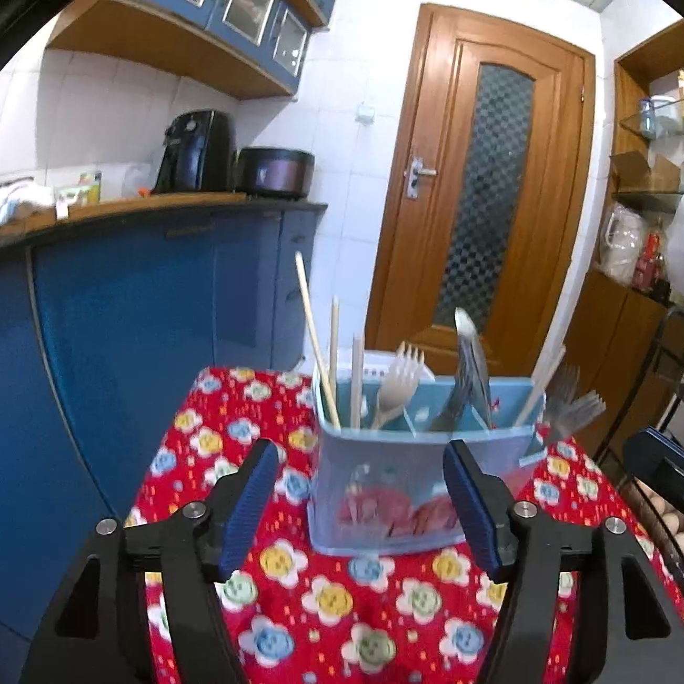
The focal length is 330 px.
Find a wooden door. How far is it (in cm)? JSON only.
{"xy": [486, 211], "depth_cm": 122.0}
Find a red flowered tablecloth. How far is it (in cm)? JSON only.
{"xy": [328, 600], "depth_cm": 20.1}
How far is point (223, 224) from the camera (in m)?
0.691
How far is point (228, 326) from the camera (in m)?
0.858
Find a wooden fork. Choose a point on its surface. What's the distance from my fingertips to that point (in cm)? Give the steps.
Where the fingertips would meet: at (362, 445), depth ≈ 13.1 cm
Wooden fork: at (402, 374), depth ≈ 23.6 cm
Forward = object depth - fingertip depth = 23.6 - 13.1 = 10.5 cm
Right of the fingertips ≈ 2.9 cm
Down from the fingertips ≈ -2.5 cm
Straight-line distance = sqrt(forward^2 + right^2 + down^2) = sqrt(10.5^2 + 2.9^2 + (-2.5)^2) = 11.2 cm
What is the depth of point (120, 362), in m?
0.468
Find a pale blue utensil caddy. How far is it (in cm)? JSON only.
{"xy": [386, 490], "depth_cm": 20.4}
